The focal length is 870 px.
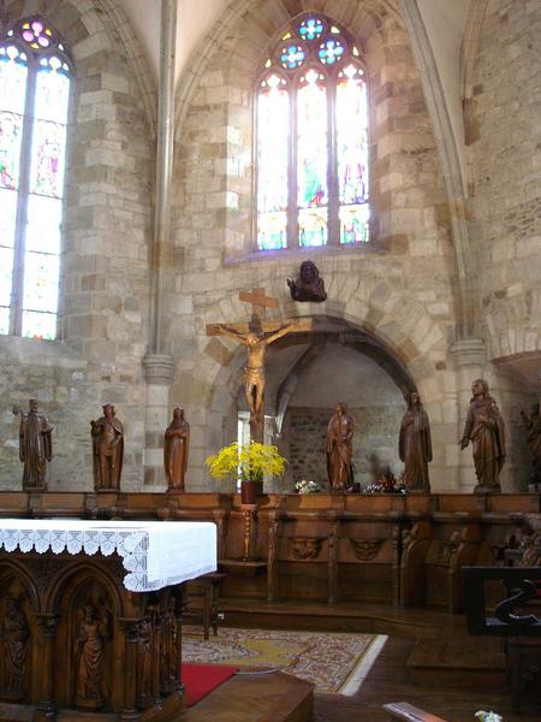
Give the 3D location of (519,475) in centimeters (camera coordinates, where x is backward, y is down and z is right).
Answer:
(-1241, 164, 357)

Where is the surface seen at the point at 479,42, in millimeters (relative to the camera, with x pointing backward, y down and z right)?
(-13031, -4781, 3136)

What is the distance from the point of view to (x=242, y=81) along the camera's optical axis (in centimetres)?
1477

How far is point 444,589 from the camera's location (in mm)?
8930

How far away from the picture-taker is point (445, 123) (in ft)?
41.5

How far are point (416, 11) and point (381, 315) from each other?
438cm

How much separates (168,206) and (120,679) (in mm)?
10344

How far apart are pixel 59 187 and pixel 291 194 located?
3823 mm

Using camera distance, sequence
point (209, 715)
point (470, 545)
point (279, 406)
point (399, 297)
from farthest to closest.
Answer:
1. point (279, 406)
2. point (399, 297)
3. point (470, 545)
4. point (209, 715)

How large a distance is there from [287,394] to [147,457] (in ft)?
18.3

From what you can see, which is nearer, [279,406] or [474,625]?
[474,625]

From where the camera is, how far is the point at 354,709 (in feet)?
17.7

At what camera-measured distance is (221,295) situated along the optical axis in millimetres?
13867

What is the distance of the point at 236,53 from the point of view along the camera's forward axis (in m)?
14.7

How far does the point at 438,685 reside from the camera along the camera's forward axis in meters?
5.93

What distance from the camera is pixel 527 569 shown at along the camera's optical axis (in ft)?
8.15

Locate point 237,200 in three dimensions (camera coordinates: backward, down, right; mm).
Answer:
(-14375, -2662, -548)

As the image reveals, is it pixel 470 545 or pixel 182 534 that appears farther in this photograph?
pixel 470 545

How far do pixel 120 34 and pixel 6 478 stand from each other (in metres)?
7.40

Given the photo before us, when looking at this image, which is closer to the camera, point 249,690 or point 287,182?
point 249,690

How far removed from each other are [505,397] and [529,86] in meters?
4.41

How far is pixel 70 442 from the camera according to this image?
13086mm

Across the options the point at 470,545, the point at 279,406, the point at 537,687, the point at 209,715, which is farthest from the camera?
the point at 279,406
